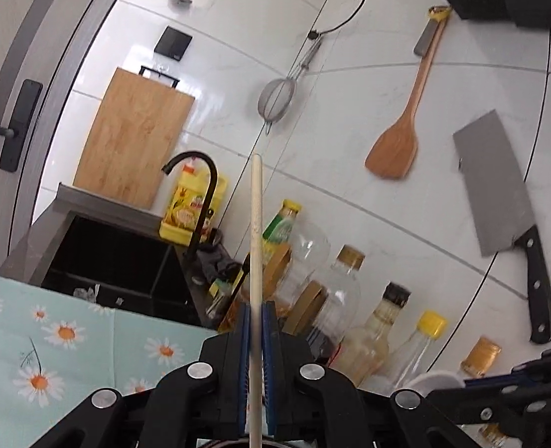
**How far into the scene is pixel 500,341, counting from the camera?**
About 10.2 inches

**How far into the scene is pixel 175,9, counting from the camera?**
About 28.1 inches

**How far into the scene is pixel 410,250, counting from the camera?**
About 16.1 inches

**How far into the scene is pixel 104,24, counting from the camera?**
About 25.5 inches

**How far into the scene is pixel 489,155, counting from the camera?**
About 12.6 inches

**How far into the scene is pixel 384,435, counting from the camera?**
About 2.4 inches

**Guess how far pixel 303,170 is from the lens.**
About 27.5 inches

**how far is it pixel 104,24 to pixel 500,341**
About 43.1 inches

